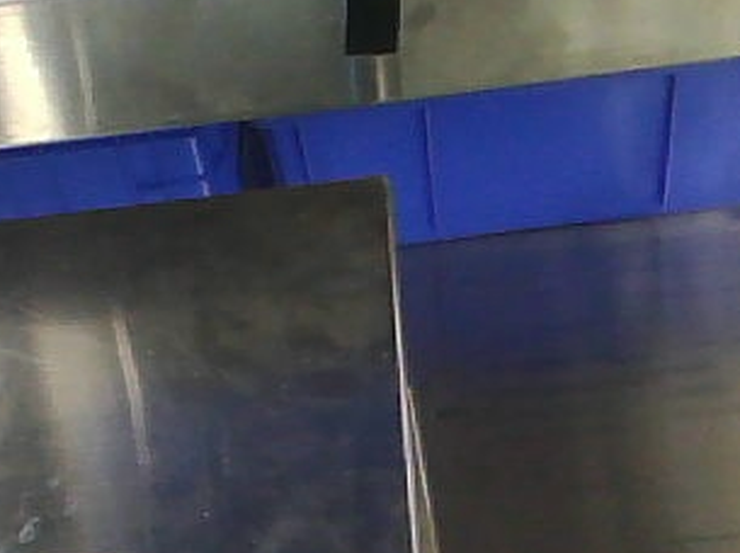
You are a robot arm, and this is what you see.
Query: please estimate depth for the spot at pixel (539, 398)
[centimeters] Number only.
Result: 94.9
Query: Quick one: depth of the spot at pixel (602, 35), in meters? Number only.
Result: 0.420
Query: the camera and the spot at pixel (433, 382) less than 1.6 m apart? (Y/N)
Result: Y.
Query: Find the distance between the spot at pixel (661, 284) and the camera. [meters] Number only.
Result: 1.024
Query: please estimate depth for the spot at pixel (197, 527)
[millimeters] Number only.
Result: 371
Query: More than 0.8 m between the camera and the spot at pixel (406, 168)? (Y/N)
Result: Y.
